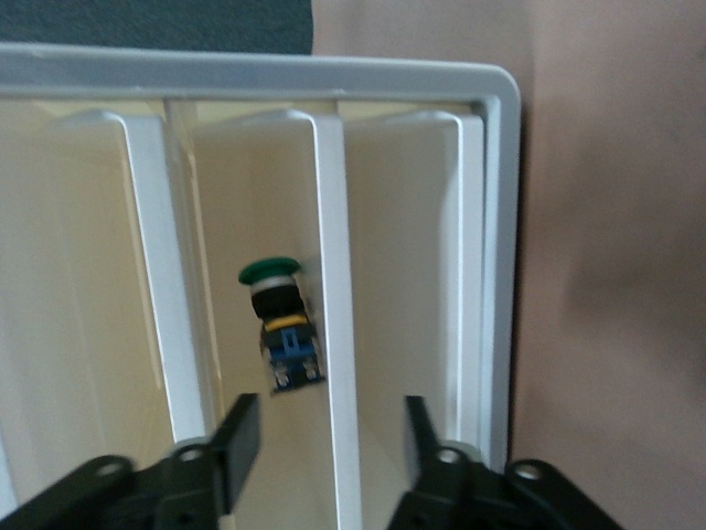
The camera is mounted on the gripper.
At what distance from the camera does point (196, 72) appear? Maybe 14.3 centimetres.
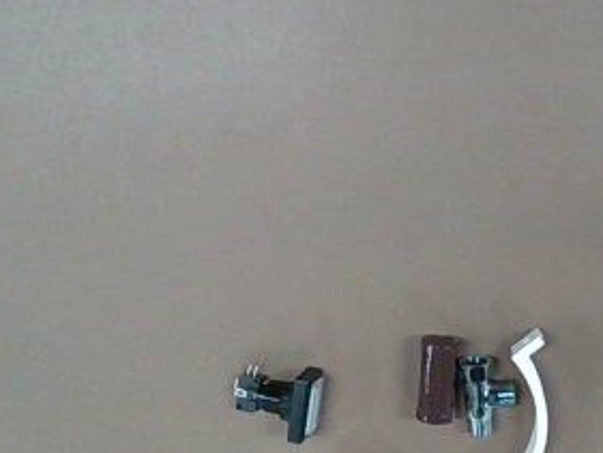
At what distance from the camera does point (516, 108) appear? Maybe 59.1 centimetres.
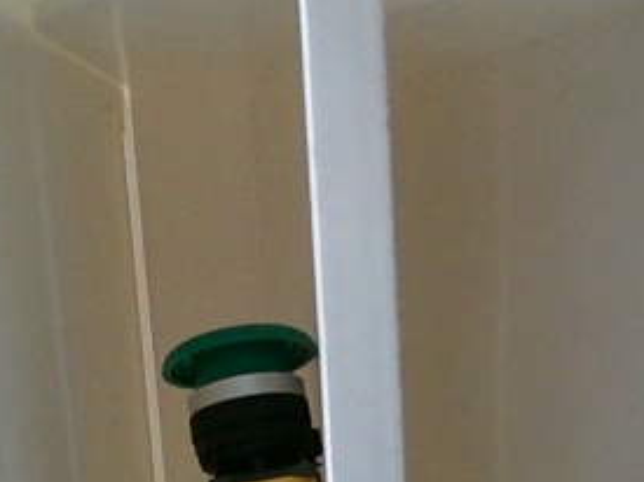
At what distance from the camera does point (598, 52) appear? Maybe 19.9 centimetres.
